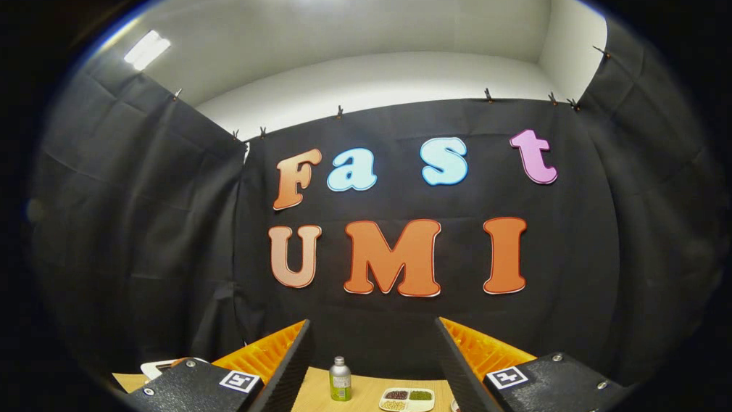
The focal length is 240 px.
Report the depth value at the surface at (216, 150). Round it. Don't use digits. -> forty-seven inches
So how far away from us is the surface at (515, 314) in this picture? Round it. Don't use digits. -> twenty-five inches
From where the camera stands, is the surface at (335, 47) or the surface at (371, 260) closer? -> the surface at (371, 260)
